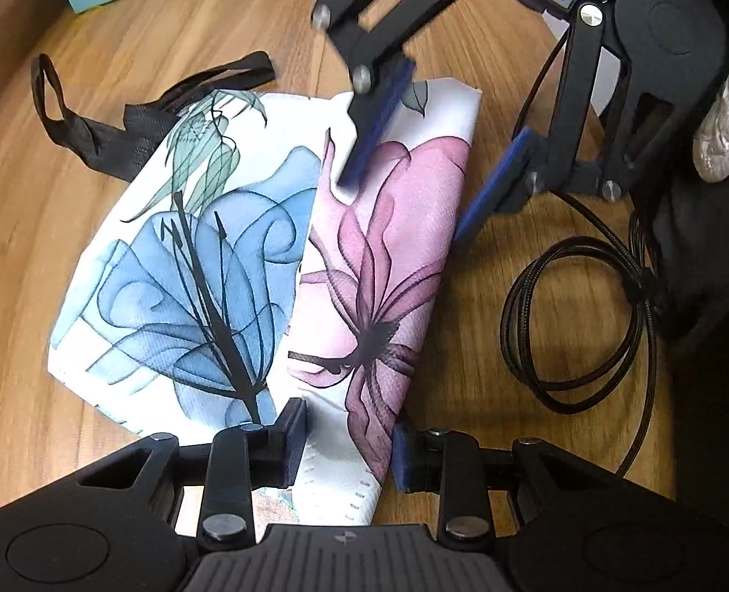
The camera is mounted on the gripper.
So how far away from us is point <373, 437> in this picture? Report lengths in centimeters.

13.4 cm.

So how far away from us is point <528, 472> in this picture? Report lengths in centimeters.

7.9 cm.

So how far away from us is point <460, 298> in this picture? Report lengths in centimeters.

18.3 cm.

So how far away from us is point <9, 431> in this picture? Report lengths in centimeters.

15.1 cm.

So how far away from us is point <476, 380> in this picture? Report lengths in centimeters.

16.9 cm.

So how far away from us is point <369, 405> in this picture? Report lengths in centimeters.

13.7 cm.

